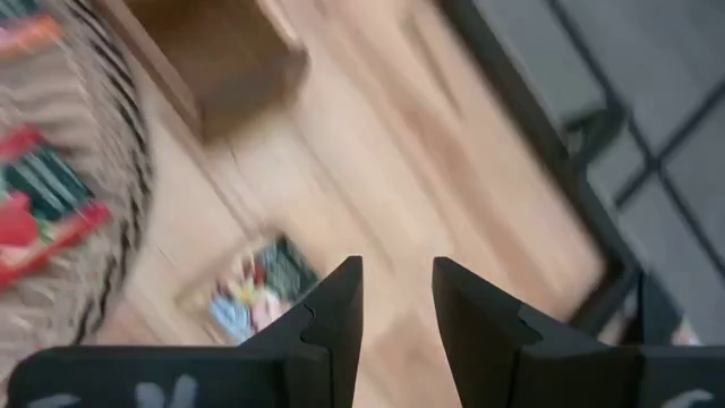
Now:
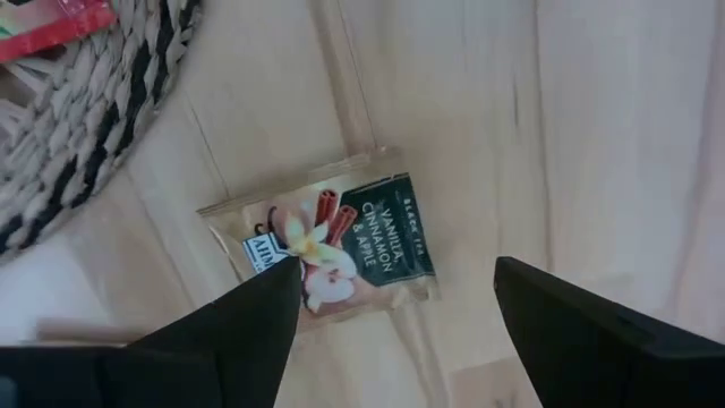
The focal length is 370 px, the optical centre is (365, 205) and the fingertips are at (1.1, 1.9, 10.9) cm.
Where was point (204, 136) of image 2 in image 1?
[165, 255]
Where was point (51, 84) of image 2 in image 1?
[77, 262]
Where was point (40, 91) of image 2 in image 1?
[70, 268]
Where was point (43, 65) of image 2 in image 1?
[72, 253]
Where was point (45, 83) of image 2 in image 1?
[75, 262]
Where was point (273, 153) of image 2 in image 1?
[205, 250]
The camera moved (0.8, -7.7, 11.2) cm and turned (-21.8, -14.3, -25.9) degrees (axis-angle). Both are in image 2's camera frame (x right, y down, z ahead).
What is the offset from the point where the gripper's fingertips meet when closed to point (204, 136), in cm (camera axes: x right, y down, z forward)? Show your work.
In image 1: (165, 255)
Lens distortion: small
Corrected for the turn = (165, 255) rotated by (21.8, 14.3, 25.9) degrees = (292, 48)
Parallax in x = 292 − 204 = 88 px
Pixels from centre = 292 − 365 = -73 px
Depth = (focal length × move right − pixels from centre × move ahead) / parallax = (370 × 0.8 − (-73) × 11.2) / 88 = (296 − (-817.6)) / 88 = 1113.6 / 88 = 12.7 cm
Right of the camera = (x − centre x) × depth / focal length = (204 − 365) × 12.7 / 370 = -5.5 cm
Down from the camera = (y − centre y) × depth / focal length = (136 − 205) × 12.7 / 370 = -2.4 cm
Offset = (right, down, depth) − fingertips = (-5.5, -2.4, 12.7) − (1.1, 1.9, 10.9) = (-6.6, -4.3, 1.8) cm
Between the fingers? no
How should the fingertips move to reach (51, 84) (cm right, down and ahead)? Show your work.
In image 1: (77, 262)
Lens distortion: small
Corrected for the turn = (77, 262) rotated by (21.8, 14.3, 25.9) degrees = (221, 21)
Parallax in x = 221 − 51 = 170 px
Pixels from centre = 221 − 365 = -144 px
Depth = (focal length × move right − pixels from centre × move ahead) / parallax = (370 × 0.8 − (-144) × 11.2) / 170 = (296 − (-1612.8)) / 170 = 1908.8 / 170 = 11.2 cm
Right of the camera = (x − centre x) × depth / focal length = (51 − 365) × 11.2 / 370 = -9.5 cm
Down from the camera = (y − centre y) × depth / focal length = (84 − 205) × 11.2 / 370 = -3.7 cm
Offset = (right, down, depth) − fingertips = (-9.5, -3.7, 11.2) − (1.1, 1.9, 10.9) = (-10.6, -5.6, 0.3) cm
Between the fingers? no
